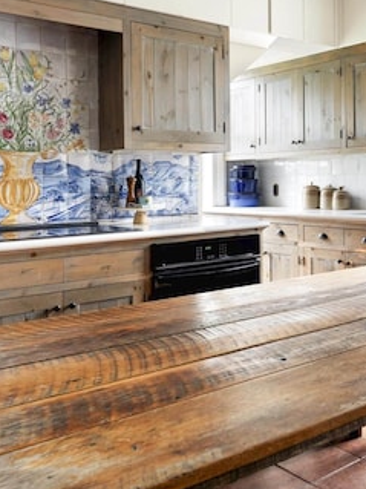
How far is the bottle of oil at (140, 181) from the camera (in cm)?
381.1
